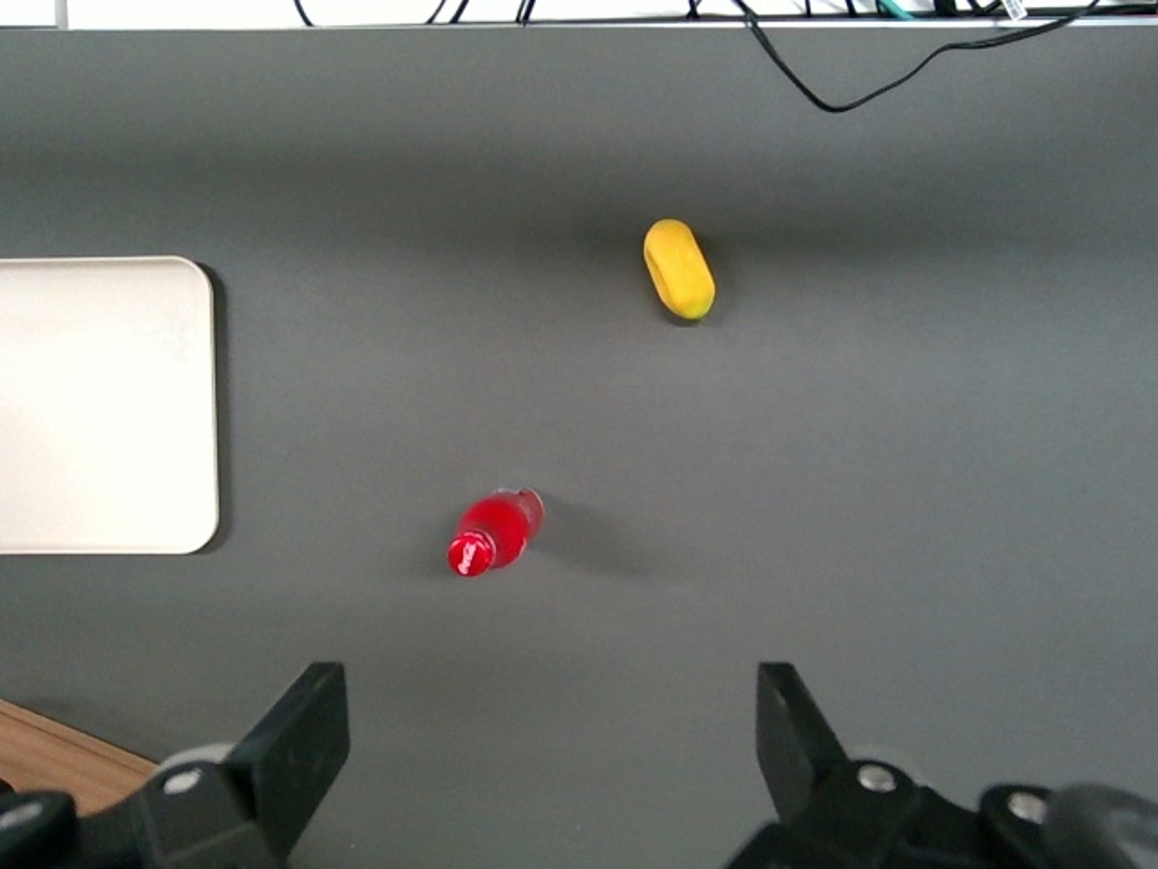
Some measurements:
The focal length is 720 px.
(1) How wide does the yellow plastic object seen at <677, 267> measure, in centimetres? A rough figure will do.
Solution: 4
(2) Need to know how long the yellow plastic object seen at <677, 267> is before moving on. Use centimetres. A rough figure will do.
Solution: 8
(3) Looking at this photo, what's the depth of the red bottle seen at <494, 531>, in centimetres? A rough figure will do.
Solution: 50
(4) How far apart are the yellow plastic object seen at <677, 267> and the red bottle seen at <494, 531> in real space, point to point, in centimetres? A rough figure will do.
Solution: 25
